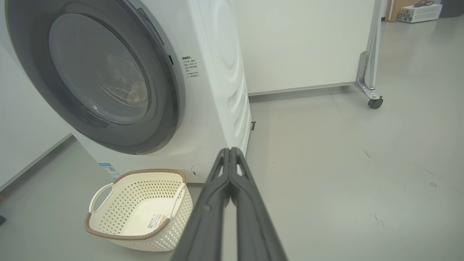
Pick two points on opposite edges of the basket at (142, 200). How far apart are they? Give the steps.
True size ≈ 24.0 cm
Endpoints: (128, 247), (153, 168)
Size in pixels = √((153 - 128)² + (247 - 168)²) = 83 px
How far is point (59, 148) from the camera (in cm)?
127.7
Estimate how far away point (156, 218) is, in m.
0.621
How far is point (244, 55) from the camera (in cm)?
100.2
